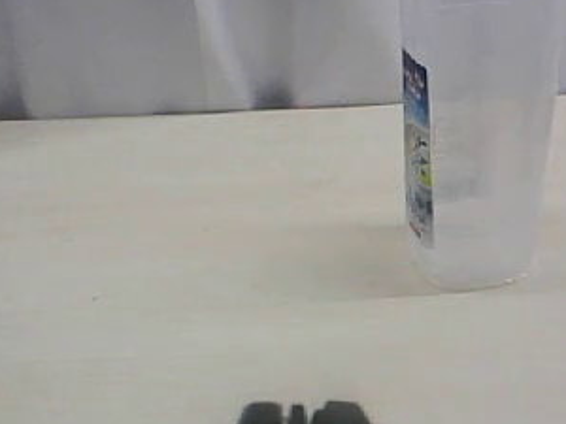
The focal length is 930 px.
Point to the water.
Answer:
(476,234)

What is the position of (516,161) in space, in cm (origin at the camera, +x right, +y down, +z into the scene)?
(11.0, -2.4, 43.9)

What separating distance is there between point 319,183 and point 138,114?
0.175 metres

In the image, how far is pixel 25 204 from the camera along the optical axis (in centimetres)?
58.6

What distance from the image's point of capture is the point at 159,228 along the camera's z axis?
54.7 centimetres

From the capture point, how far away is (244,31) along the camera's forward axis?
65.8cm

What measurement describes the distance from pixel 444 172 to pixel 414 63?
0.054m

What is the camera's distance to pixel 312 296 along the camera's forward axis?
47.7cm

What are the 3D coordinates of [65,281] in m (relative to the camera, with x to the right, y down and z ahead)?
(-0.118, 0.038, 0.506)

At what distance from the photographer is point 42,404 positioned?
41.9 centimetres

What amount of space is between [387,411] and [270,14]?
0.342 metres

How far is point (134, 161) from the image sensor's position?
62.8cm

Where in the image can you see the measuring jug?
(480, 100)

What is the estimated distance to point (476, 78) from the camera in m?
0.413

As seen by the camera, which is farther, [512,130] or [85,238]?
[85,238]

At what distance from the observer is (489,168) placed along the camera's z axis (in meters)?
0.438

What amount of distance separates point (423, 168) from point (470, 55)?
2.47 inches

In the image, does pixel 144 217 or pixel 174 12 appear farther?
pixel 174 12

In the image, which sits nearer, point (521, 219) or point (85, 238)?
point (521, 219)
